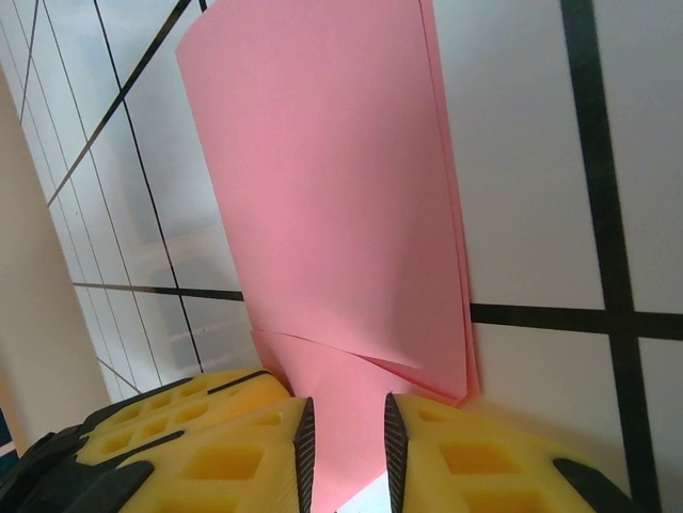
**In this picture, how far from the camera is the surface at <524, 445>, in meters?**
0.067 meters

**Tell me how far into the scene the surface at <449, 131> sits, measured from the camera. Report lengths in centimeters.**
7.6 centimeters

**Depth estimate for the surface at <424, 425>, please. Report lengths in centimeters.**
7.3 centimeters

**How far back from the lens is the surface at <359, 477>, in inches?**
5.1 inches

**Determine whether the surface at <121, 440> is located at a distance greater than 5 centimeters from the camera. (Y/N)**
Y

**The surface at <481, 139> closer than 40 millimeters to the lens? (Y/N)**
N

